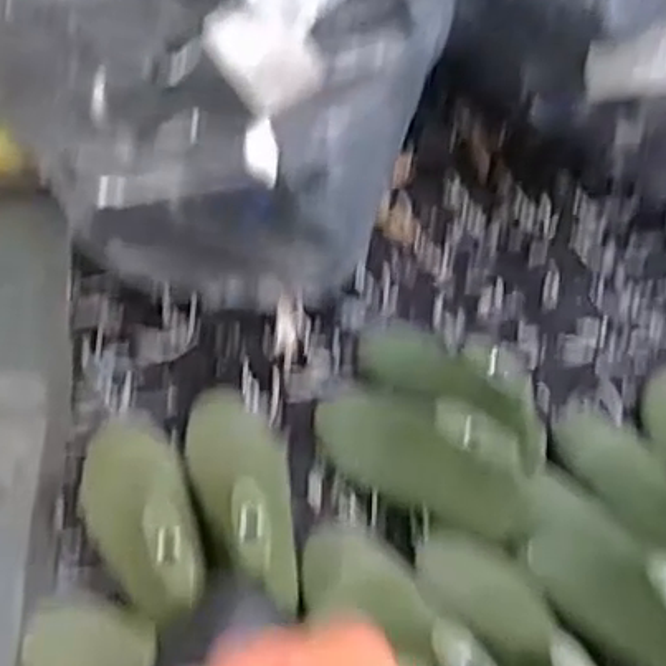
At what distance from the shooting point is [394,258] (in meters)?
0.965

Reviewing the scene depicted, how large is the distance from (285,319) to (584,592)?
360 mm

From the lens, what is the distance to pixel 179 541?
654mm

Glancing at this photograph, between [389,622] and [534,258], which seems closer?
[389,622]

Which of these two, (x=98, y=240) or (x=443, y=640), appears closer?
(x=443, y=640)

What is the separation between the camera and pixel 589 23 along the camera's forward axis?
0.899 m

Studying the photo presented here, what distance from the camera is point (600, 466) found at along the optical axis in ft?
2.476

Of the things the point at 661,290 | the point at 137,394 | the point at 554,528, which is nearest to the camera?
the point at 554,528

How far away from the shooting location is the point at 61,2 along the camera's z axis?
75.3 cm

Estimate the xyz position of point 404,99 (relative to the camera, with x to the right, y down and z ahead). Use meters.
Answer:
(0.063, -0.207, 0.863)

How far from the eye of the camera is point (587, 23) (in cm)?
89.9

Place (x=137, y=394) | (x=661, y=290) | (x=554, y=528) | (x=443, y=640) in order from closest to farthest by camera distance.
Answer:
(x=443, y=640)
(x=554, y=528)
(x=137, y=394)
(x=661, y=290)

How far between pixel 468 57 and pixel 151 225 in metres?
0.460

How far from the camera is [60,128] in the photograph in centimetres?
82.5

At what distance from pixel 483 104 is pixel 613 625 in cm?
64.3

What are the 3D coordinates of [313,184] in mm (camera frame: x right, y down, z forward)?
(-16, -120, 793)

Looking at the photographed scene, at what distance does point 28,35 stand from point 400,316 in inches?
15.73

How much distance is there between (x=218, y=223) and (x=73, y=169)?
12.8cm

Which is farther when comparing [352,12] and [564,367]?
[564,367]

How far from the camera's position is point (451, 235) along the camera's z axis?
0.985 meters

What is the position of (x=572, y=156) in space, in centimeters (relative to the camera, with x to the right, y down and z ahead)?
(25.3, -18.6, 102.5)

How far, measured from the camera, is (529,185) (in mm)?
1055

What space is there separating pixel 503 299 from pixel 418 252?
0.099m
